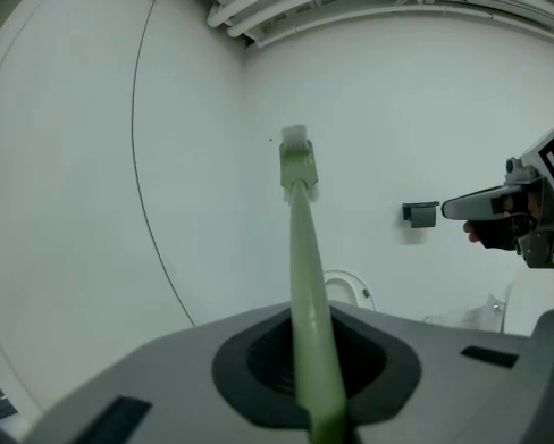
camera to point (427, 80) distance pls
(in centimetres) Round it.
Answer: Estimated at 57 cm.
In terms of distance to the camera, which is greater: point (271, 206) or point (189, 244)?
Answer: Point (271, 206) is deeper.
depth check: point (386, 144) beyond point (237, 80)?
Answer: No.
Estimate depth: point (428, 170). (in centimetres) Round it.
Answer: Around 67 cm.
